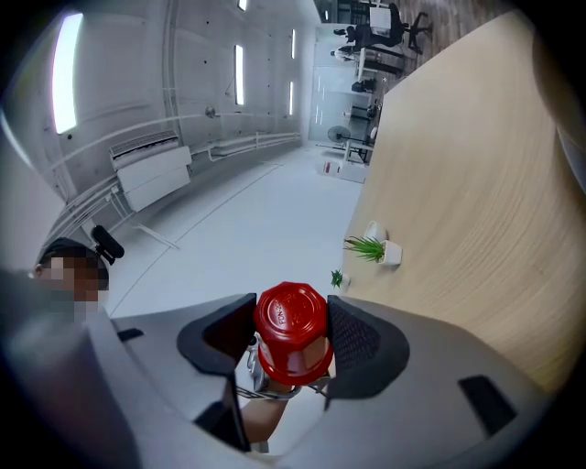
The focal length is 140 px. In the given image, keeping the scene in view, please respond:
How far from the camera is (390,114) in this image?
1.318ft

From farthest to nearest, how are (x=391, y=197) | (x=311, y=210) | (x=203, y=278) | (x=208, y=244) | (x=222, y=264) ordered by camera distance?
(x=311, y=210)
(x=208, y=244)
(x=222, y=264)
(x=203, y=278)
(x=391, y=197)

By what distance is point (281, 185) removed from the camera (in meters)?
2.04

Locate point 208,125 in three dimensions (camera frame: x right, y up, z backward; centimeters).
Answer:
(-180.6, 221.3, -225.8)

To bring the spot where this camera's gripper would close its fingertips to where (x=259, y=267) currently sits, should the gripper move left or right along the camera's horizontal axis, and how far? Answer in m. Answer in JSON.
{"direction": "left", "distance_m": 0.222}

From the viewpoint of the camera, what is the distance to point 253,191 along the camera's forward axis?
184.2 centimetres

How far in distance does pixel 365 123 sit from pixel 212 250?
18.703 feet

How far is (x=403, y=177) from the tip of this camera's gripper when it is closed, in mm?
422

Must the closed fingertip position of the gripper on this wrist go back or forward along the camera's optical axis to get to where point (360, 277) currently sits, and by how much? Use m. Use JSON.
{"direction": "forward", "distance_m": 0.392}

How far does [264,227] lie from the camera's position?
1.26 meters

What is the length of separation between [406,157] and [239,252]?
109.4cm

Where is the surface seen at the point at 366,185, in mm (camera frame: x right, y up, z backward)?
(424, 252, -717)

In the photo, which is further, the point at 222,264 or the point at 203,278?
the point at 222,264

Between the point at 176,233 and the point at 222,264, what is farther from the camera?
the point at 176,233

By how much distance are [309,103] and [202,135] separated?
4256 millimetres

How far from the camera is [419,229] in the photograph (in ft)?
0.70

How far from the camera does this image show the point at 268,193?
1.80 meters

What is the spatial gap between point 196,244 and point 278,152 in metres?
4.24

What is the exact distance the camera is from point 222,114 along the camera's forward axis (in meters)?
1.89

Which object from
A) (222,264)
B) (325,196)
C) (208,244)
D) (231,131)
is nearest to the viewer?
(222,264)

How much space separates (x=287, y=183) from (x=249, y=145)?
1468mm

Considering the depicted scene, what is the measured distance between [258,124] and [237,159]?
173.0cm

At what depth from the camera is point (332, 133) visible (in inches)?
159.13

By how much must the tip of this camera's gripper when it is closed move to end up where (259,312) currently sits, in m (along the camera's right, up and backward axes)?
(-0.014, 0.000, 0.028)

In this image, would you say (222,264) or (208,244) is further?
(208,244)

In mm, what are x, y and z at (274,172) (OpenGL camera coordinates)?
(-359, 1094, -2531)

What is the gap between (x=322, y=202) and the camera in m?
1.66
